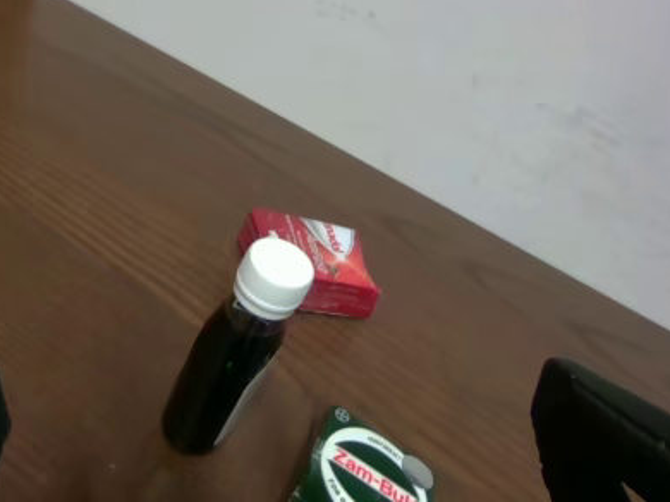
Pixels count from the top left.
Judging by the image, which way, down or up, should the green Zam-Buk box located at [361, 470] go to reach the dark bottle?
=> Up
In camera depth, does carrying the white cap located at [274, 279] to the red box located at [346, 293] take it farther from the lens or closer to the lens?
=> Farther
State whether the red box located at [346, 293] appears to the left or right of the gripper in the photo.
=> Right
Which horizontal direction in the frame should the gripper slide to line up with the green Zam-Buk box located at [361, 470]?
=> Right
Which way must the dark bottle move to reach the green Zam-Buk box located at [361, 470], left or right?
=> Right
